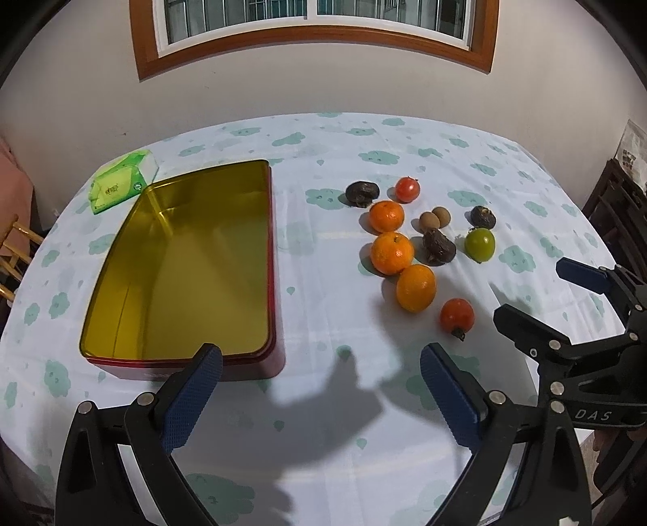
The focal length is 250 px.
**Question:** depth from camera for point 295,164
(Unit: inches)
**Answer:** 13.9in

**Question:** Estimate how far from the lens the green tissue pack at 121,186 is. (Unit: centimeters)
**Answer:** 30.2cm

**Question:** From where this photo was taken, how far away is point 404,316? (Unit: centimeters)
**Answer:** 20.4cm

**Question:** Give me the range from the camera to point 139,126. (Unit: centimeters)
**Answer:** 79.6cm

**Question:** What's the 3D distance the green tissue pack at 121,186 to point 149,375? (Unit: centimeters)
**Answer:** 34.5cm

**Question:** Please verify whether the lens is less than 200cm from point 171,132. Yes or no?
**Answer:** yes

